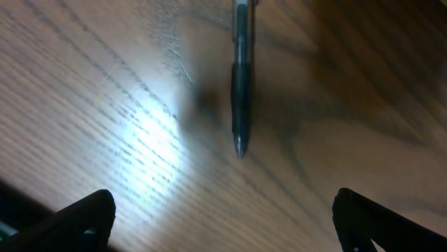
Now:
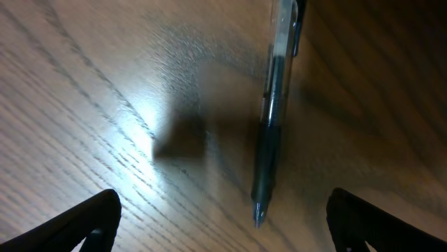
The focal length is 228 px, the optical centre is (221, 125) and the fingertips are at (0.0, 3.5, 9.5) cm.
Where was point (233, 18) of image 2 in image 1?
out of view
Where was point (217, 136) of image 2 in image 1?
[198, 82]
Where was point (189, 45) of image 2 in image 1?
[167, 4]
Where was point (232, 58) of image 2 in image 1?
[204, 12]
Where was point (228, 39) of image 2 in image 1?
out of view
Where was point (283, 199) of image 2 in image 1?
[260, 133]
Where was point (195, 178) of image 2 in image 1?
[183, 121]
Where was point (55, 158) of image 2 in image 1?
[67, 115]
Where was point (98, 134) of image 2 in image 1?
[99, 90]
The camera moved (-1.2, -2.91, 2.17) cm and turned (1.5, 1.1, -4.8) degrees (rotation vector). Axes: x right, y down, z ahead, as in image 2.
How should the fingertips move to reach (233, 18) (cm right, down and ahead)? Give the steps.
Same point in image 1: out of view, so can't triangulate
Depth ≈ 10.3 cm
Right of the camera = (x - centre x) · depth / focal length = (233 - 221) · 10.3 / 228 = 0.5 cm
Down from the camera = (y - centre y) · depth / focal length = (18 - 125) · 10.3 / 228 = -4.8 cm
From the fingertips = (right, down, depth) - fingertips = (0.5, -4.8, 10.3) - (0.0, 3.5, 9.5) = (0.5, -8.3, 0.8) cm
Between the fingers? no
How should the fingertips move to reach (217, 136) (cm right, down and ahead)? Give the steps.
Same point in image 1: (198, 82)
Lens distortion: small
With the camera's turn undone = (198, 82) rotated by (-1.5, -1.1, 4.8) degrees = (197, 86)
Disparity in y = 86 - 136 = -50 px
Pixels from centre = 86 - 125 = -39 px
Depth = (focal length · move down - pixels from centre · move ahead) / disparity = (228 · (-2.91) - (-39) · 2.17) / (-50) = (-663.48 - (-84.63)) / (-50) = -578.85 / (-50) = 11.6 cm
Right of the camera = (x - centre x) · depth / focal length = (217 - 221) · 11.6 / 228 = -0.2 cm
Down from the camera = (y - centre y) · depth / focal length = (136 - 125) · 11.6 / 228 = 0.6 cm
From the fingertips = (right, down, depth) - fingertips = (-0.2, 0.6, 11.6) - (0.0, 3.5, 9.5) = (-0.2, -2.9, 2.1) cm
Between the fingers? no
